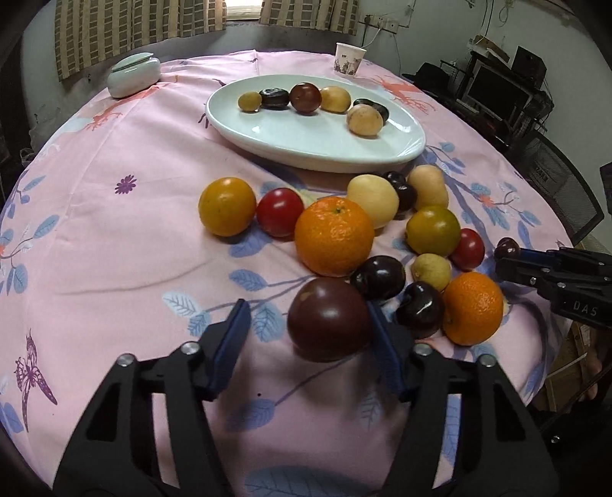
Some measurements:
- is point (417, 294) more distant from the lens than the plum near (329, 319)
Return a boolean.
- true
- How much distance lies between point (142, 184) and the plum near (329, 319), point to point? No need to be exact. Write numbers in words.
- twenty centimetres
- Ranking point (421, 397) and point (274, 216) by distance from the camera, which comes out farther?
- point (274, 216)
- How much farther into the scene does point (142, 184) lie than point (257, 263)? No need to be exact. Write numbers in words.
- three centimetres
